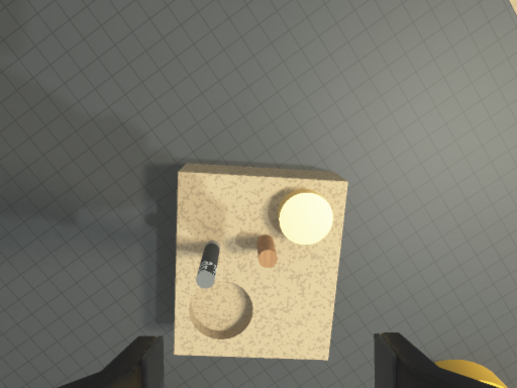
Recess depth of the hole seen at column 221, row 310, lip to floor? approx. 1.0 cm
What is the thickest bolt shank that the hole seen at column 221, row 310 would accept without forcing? approx. 4.1 cm
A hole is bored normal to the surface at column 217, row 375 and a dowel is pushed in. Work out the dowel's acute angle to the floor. approx. 90 degrees
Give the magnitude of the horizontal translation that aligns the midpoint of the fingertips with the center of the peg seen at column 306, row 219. approx. 3.4 cm
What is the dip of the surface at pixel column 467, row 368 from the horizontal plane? approx. 90 degrees
